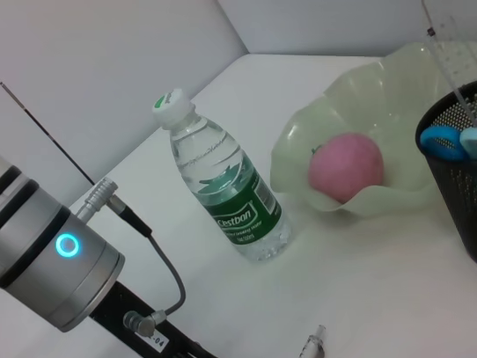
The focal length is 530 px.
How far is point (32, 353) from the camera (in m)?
0.628
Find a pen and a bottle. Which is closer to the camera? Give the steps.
Pen: pixel (311, 356), depth: about 39.2 cm
Bottle: pixel (217, 171), depth: about 45.3 cm
Depths: 39.2 < 45.3
Closer: pen
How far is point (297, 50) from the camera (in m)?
0.824
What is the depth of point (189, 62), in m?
0.936
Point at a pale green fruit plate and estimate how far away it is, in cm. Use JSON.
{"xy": [380, 100], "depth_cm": 54.1}
